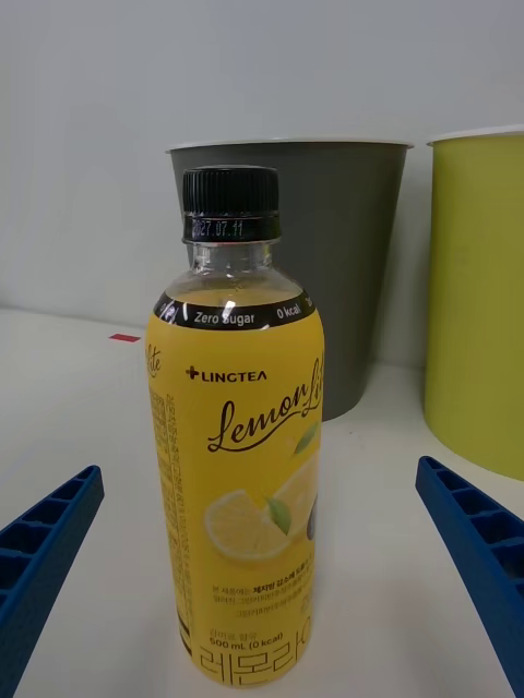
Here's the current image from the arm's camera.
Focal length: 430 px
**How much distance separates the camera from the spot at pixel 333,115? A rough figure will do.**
43 cm

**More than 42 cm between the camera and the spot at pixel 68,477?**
No

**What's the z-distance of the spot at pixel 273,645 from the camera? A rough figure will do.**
17 cm

